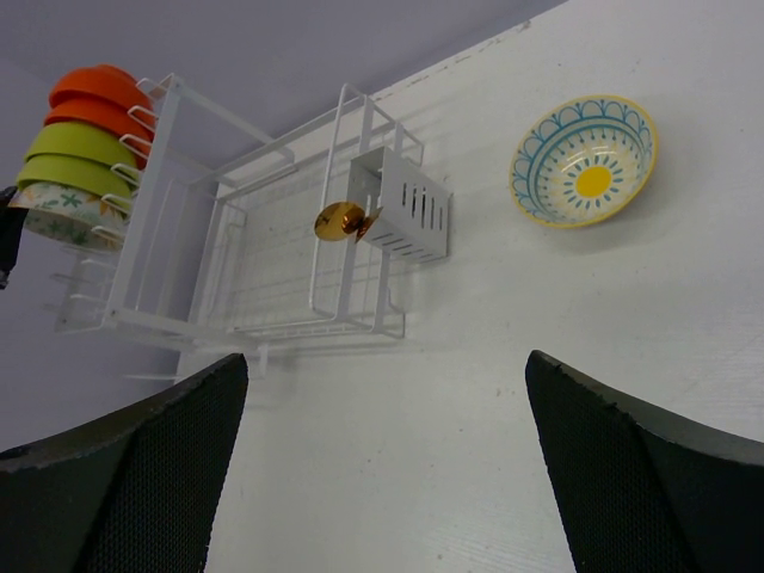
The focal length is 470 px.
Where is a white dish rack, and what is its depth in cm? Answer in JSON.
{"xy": [275, 285], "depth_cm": 72.6}
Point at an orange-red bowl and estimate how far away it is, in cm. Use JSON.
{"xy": [97, 112], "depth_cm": 51.0}
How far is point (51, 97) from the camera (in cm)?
51.8
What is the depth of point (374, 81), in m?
0.699
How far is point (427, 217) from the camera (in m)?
0.500
